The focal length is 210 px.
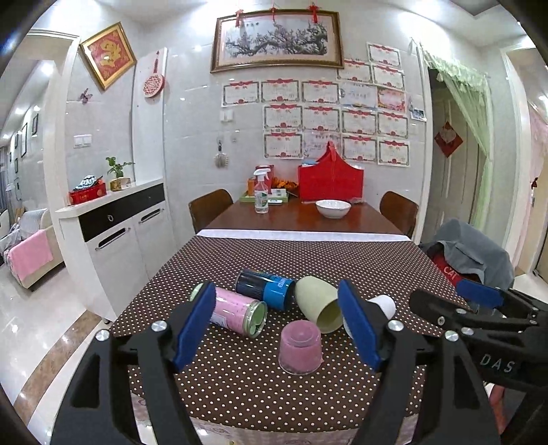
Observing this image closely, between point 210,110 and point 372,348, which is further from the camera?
point 210,110

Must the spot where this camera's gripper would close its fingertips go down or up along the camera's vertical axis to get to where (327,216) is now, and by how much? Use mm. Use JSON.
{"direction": "up", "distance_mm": 90}

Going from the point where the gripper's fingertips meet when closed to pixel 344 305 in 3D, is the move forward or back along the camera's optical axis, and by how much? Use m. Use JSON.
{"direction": "back", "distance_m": 0.028}

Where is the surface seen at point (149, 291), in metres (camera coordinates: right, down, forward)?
(-0.310, 0.155, 0.438)

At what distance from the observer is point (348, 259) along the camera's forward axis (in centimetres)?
58.6

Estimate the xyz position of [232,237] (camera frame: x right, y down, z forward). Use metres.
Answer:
(-0.155, 0.030, 0.755)

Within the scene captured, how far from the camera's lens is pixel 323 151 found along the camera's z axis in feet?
4.527

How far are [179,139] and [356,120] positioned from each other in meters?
1.335

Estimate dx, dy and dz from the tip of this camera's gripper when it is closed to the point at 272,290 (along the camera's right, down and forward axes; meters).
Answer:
(-0.005, 0.080, 0.254)

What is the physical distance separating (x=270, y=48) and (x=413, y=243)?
155.1 centimetres

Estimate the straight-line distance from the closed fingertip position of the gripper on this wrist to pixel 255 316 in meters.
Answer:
0.240

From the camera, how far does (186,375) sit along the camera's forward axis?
0.811 ft

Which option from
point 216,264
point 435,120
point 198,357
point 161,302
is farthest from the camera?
point 435,120

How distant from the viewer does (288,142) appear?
1383mm

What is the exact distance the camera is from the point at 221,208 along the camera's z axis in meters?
1.188

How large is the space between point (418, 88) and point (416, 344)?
186.5 cm

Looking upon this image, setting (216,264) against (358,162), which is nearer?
(216,264)

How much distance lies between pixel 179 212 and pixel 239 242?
1.172 metres

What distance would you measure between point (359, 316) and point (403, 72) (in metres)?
1.846

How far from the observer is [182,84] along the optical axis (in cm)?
126.2

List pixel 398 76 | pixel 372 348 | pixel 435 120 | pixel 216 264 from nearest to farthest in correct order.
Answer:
pixel 372 348 < pixel 216 264 < pixel 398 76 < pixel 435 120

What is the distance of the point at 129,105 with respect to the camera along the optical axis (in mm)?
1270

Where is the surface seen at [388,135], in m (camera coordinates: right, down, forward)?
(0.833, -0.684, 1.276)

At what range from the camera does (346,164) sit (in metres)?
1.203

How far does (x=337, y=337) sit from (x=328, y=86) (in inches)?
59.32

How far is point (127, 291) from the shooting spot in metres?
1.096
